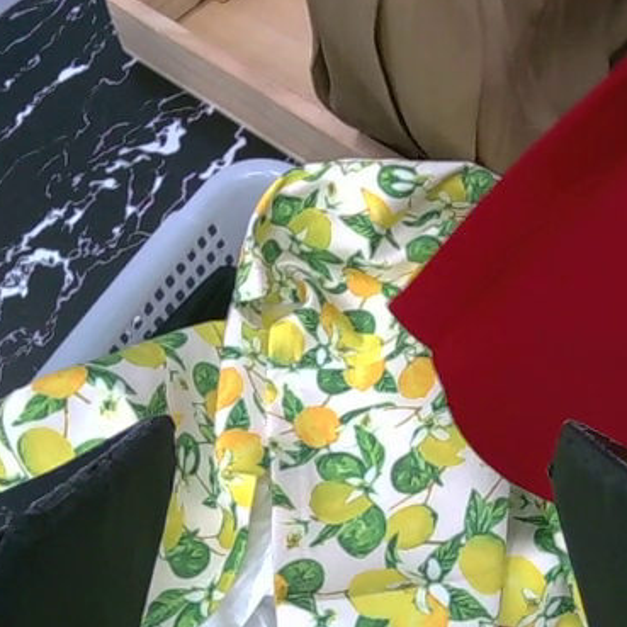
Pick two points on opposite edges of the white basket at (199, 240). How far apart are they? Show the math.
True size ≈ 3.9 cm
Opposite edges: (143, 247), (188, 295)
Apparent size = √((188 − 143)² + (295 − 247)²) = 66 px
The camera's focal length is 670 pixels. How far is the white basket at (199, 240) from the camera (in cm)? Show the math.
Distance from the camera = focal length × true size / apparent size = 670 × 3.9 / 66 = 39.6 cm
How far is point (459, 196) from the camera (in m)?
0.319
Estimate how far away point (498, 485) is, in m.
0.265
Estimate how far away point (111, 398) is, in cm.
27.6
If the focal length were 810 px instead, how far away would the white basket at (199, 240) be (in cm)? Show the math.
Distance from the camera = focal length × true size / apparent size = 810 × 3.9 / 66 = 47.9 cm
